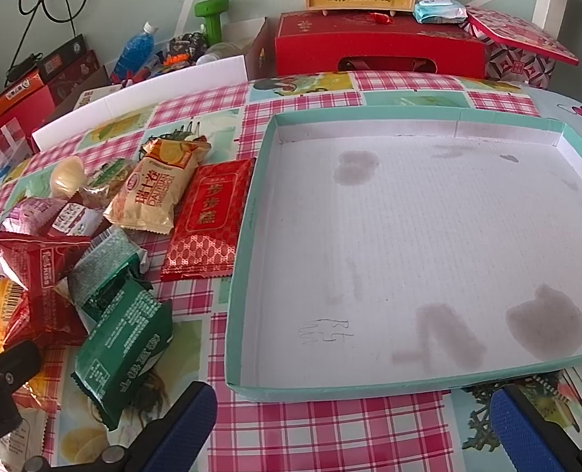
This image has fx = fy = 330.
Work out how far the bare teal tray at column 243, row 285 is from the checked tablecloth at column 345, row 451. ~10.0 cm.
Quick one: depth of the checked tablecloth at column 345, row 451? ~12.9 cm.
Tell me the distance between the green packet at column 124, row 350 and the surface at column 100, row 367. ~2.0 cm.
